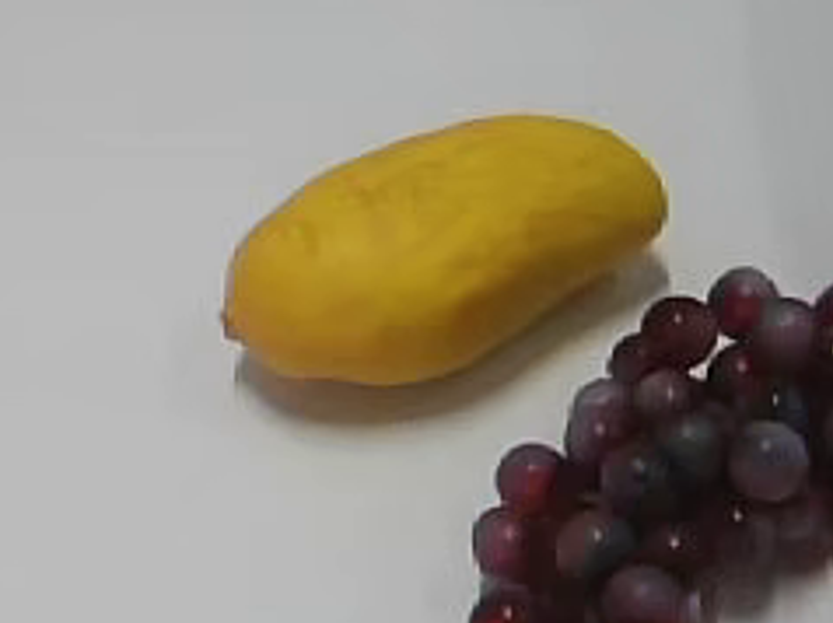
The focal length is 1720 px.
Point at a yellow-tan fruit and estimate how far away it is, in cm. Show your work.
Pixel: (442, 250)
Edges: (229, 335), (657, 170)
Size in pixels = sqrt((657 - 229)^2 + (335 - 170)^2) = 459 px
Actual size ≈ 12.1 cm
Depth = focal length * actual size / size in pixels = 1720 * 12.1 / 459 = 45.3 cm
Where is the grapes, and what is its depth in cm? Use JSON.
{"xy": [820, 484], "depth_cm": 40.0}
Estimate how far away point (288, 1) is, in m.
0.569
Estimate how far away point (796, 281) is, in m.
0.483
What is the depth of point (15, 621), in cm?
40.0
